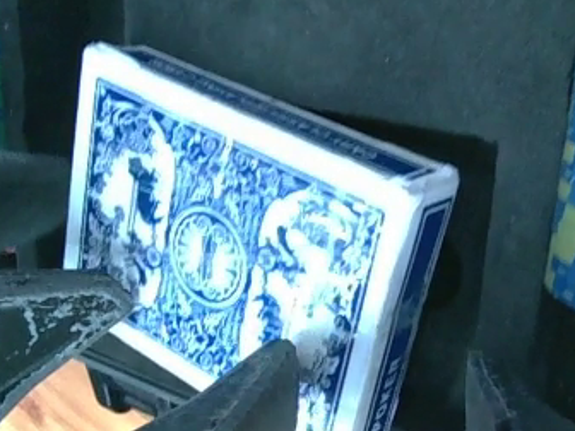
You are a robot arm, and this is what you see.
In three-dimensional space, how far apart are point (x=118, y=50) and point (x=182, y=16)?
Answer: 0.017 meters
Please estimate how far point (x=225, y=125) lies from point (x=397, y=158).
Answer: 0.036 meters
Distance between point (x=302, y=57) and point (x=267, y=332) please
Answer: 0.059 meters
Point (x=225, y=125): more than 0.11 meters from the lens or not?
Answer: yes
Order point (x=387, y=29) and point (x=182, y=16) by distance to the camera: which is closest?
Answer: point (x=387, y=29)
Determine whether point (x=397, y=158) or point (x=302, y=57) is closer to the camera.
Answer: point (x=397, y=158)
